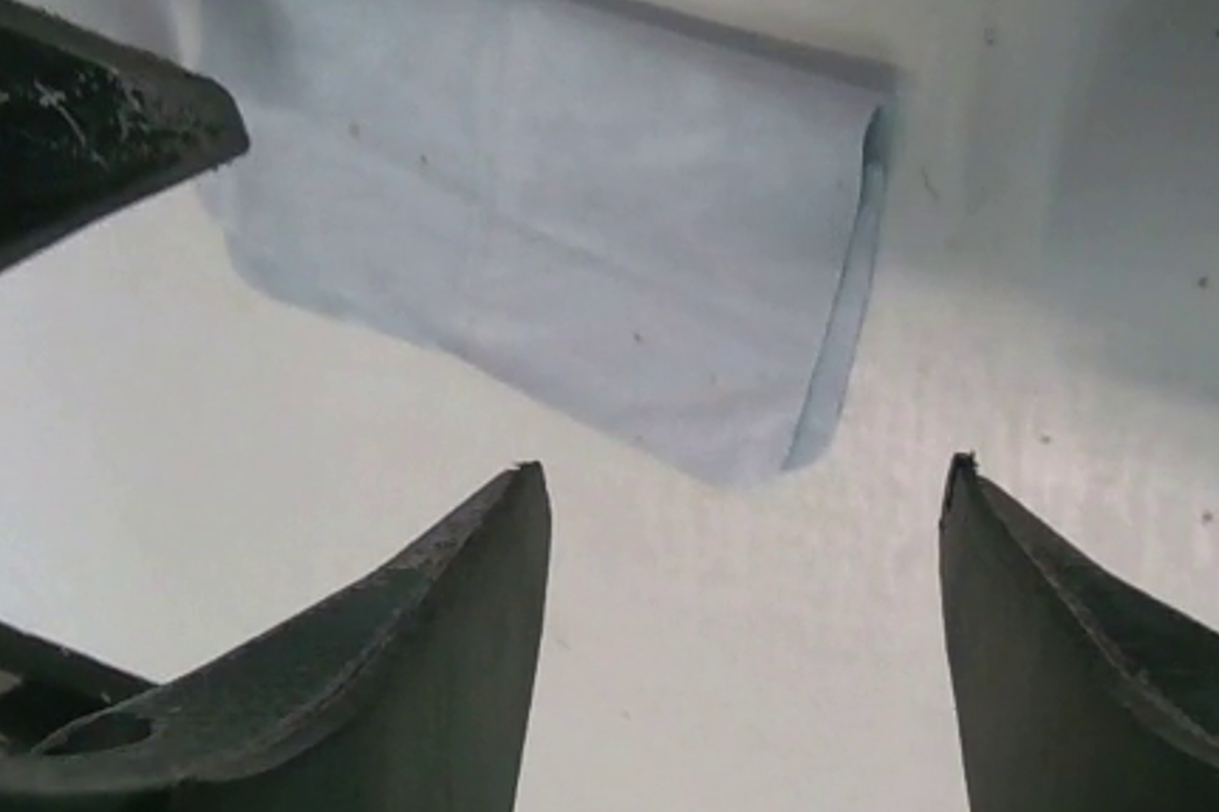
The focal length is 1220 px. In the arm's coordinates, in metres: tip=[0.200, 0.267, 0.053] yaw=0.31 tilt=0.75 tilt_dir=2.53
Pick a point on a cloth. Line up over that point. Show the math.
Cloth: pixel (555, 182)
Spot straight below the gripper: (884, 399)
Gap right in the image ≈ -0.059 m
Gap up in the image ≈ 0.028 m
Image right, in the arm's axes = (cos(yaw), sin(yaw)) = (cos(0.31), sin(0.31)) = (0.952, 0.305)
Image up, in the arm's axes = (-sin(yaw), cos(yaw)) = (-0.305, 0.952)
Move = gap right × image right + gap up × image up = -0.059 × (0.952, 0.305) + 0.028 × (-0.305, 0.952) = (-0.065, 0.009) m
Goal = tip + move = (0.200, 0.267) + (-0.065, 0.009) = (0.135, 0.276) m
Distance to move = √((-0.065)² + 0.009²) = 0.066 m
Lined up before moving (within 0.02 m)? 0.066 ≥ 0.02, so no
